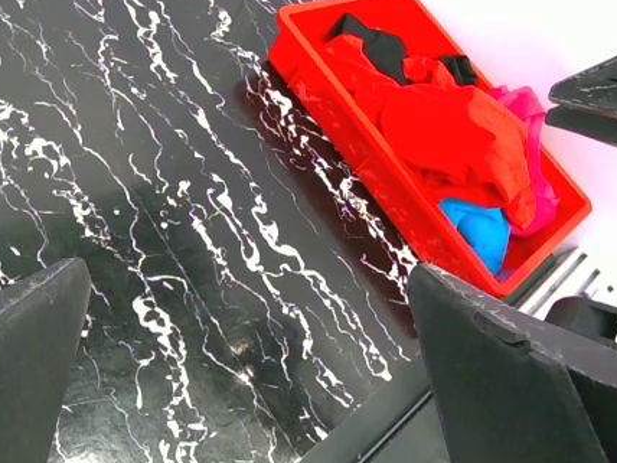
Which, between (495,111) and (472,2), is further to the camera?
(472,2)

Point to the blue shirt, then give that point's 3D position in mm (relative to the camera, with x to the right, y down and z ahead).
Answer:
(483,230), at (213, -3, 710)

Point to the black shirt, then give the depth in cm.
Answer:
(376, 46), 79.9 cm

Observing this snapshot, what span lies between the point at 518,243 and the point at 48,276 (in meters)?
0.736

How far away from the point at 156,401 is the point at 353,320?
236 millimetres

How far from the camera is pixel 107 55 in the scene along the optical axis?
24.47 inches

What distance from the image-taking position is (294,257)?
0.623m

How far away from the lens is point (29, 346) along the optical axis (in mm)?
108

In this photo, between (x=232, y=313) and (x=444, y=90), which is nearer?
(x=232, y=313)

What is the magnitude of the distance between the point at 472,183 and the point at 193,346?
37.5cm

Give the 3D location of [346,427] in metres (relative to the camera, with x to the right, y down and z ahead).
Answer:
(0.036, 0.191, 0.563)

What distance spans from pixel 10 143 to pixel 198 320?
250mm

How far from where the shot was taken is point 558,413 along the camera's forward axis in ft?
0.276

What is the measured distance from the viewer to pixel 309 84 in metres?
0.714

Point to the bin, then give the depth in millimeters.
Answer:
(355, 155), 712 millimeters

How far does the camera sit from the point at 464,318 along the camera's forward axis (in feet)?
0.389

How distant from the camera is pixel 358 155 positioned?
707mm

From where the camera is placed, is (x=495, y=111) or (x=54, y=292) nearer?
(x=54, y=292)

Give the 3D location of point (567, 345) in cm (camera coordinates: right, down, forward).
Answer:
(4.2, 1.9, 9.7)

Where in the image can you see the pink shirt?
[531,160]

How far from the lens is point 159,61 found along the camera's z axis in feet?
2.155

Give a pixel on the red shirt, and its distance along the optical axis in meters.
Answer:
(449, 133), 0.663 meters
